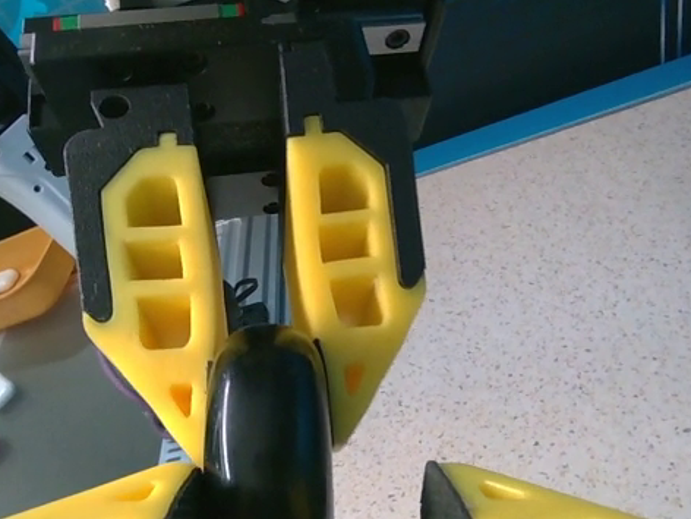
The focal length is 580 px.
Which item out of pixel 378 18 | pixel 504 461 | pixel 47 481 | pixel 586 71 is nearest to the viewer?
pixel 378 18

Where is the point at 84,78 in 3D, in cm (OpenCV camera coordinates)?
(-5.5, -3.8, 11.8)

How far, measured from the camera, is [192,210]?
0.11m

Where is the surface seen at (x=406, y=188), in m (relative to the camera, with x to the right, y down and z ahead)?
(0.012, -0.014, 0.118)

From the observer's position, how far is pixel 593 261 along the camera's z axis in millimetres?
565

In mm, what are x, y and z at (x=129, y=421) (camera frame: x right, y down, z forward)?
(-246, 184, 630)

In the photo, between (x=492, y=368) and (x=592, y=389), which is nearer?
(x=592, y=389)

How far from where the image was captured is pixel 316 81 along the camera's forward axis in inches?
4.73

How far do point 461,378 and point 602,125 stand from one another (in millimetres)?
368

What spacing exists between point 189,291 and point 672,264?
534 mm

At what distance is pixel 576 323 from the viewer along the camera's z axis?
1.724 feet

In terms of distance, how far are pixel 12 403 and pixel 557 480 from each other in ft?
2.18

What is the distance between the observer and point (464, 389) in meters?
0.52

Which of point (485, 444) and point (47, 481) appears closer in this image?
point (485, 444)

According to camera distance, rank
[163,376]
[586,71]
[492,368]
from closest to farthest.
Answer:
[163,376]
[492,368]
[586,71]

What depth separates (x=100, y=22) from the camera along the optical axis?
0.388 ft

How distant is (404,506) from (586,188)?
387 millimetres

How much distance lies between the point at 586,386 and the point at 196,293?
1.467 ft

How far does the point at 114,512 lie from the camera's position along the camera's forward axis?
6.9cm

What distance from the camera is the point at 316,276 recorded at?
0.11 m

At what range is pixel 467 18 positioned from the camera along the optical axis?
2.265 feet

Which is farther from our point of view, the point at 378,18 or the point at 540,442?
the point at 540,442

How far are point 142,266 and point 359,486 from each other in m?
0.42
